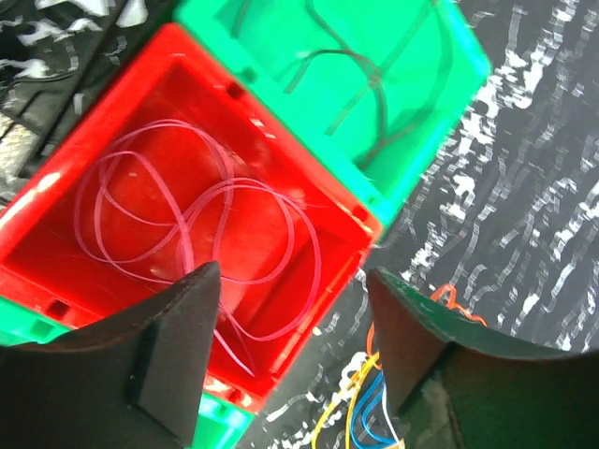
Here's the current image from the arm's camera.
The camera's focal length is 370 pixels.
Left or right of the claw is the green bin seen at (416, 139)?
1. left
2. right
2
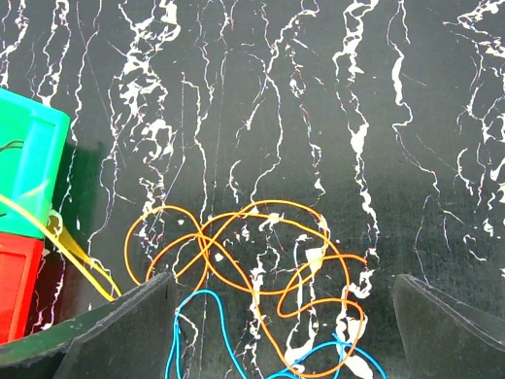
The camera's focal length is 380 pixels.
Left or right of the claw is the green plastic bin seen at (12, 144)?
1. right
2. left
2
